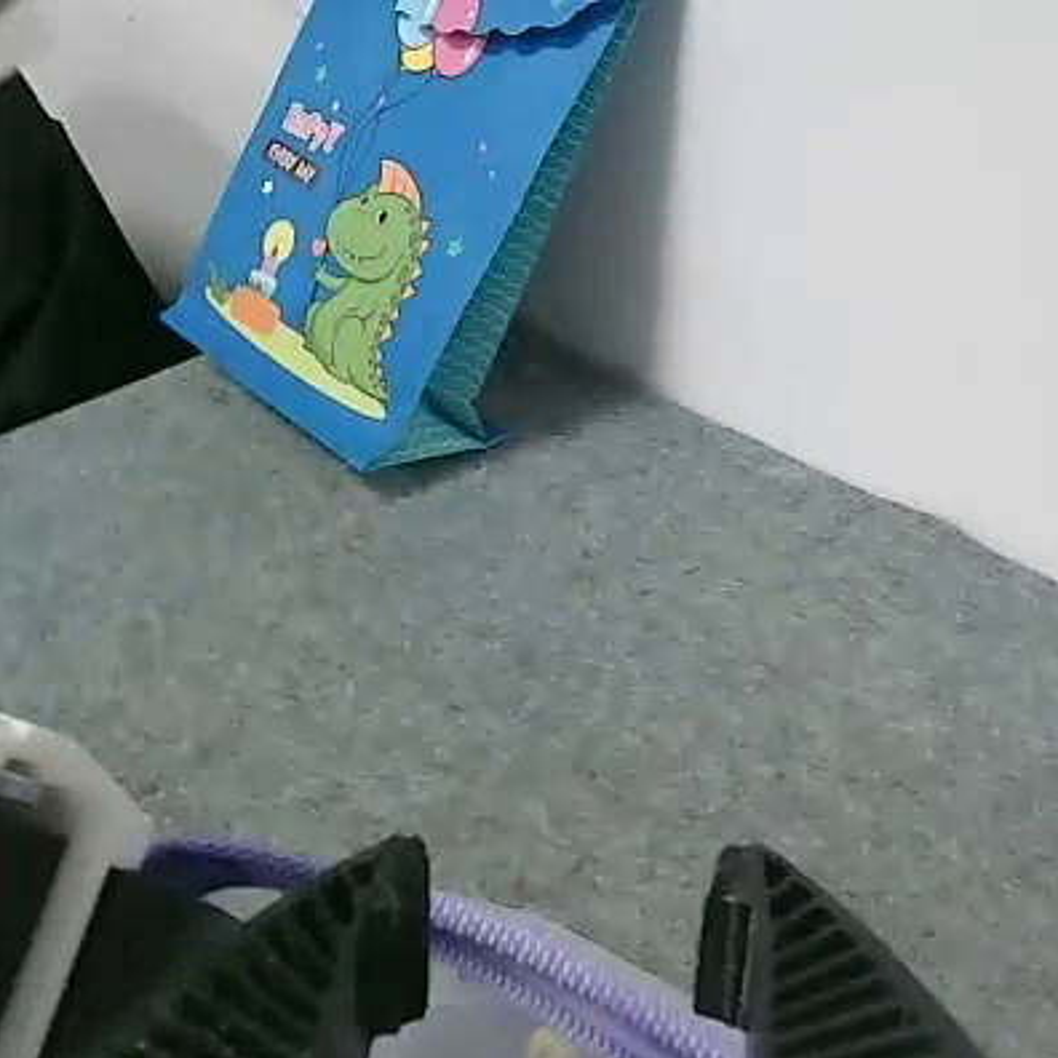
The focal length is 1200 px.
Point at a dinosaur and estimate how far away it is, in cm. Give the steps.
Pixel: (380, 228)
Edge pixels: (338, 377), (398, 163)
Span in pixels = sqrt((398 - 338)**2 + (377 - 163)**2) = 222 px
Real span ~ 10.5 cm
Distance from the camera = focal length * real span / span in pixels = 1200 * 10.5 / 222 = 56.8 cm
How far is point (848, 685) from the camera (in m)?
0.458
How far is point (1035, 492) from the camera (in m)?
0.493
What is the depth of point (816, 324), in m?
0.537
